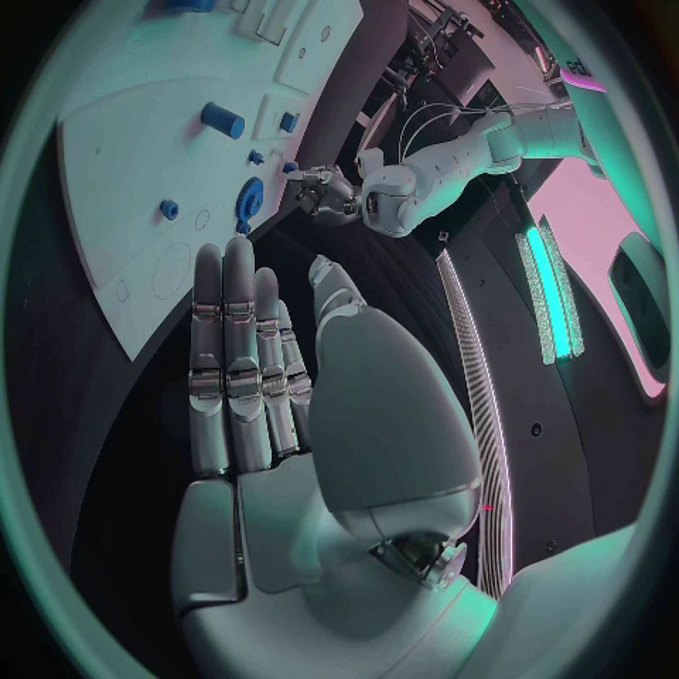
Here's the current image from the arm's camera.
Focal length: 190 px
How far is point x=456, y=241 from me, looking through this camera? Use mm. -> Maybe 2346 mm.
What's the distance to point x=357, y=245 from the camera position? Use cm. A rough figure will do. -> It's about 134 cm away.
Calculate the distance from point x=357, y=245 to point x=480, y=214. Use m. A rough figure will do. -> I'd say 2.23 m.
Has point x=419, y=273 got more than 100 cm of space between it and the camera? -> Yes.
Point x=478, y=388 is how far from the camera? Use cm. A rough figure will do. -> Around 122 cm.
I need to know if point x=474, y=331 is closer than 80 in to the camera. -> Yes.
